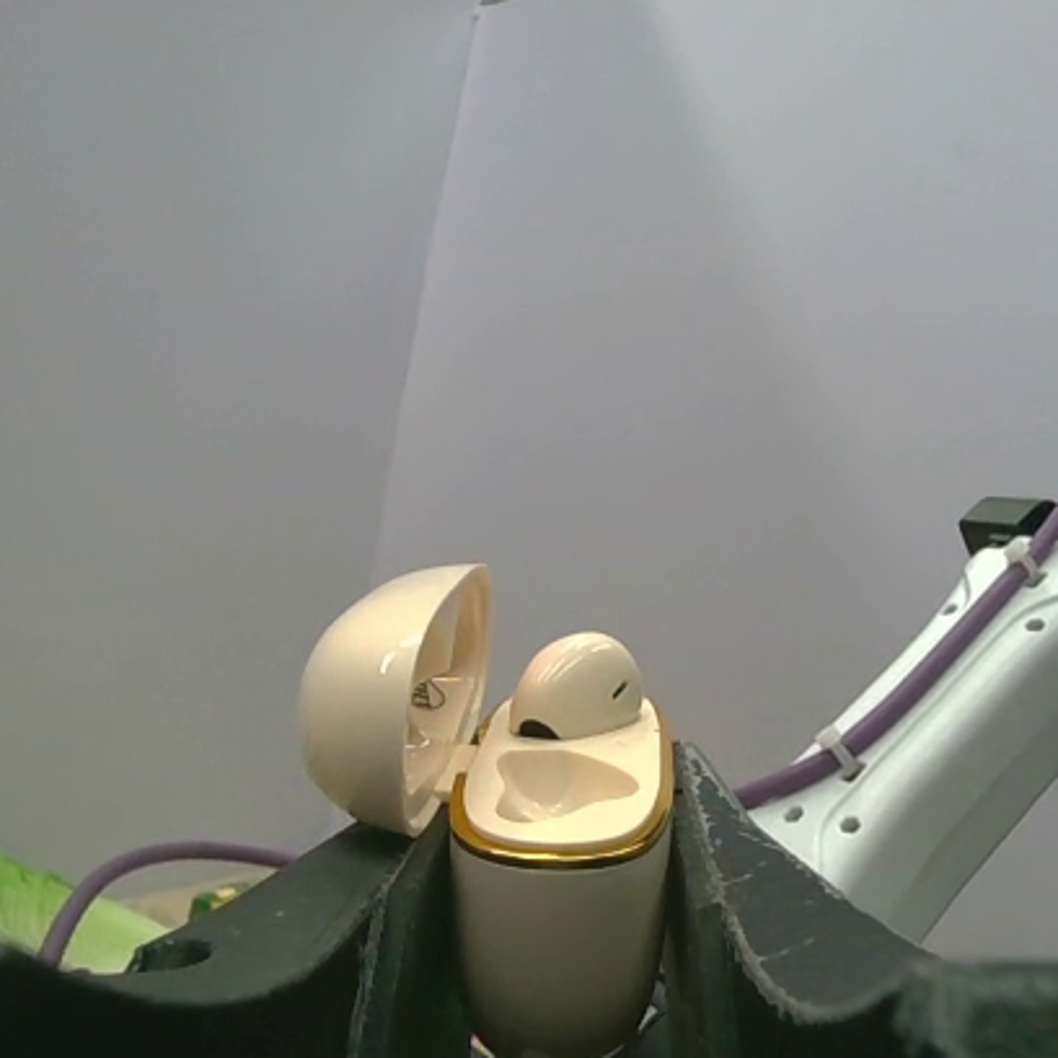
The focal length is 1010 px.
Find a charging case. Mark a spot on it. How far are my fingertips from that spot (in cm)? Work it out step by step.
Where the fingertips would meet: pixel (573, 775), depth ~ 14.8 cm
Charging case: pixel (557, 831), depth ~ 10.5 cm
Ahead = object depth - fingertip depth = 10.5 - 14.8 = -4.3 cm
Right of the fingertips ~ 0.1 cm
Down from the fingertips ~ -0.1 cm
Distance = sqrt(ahead**2 + right**2 + down**2) = sqrt((-4.3)**2 + 0.1**2 + (-0.1)**2) = 4.3 cm
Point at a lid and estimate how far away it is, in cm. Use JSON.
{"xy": [397, 671], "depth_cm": 10.1}
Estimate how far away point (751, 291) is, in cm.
87.7
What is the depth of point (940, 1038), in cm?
3.2
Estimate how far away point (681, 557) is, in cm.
89.7
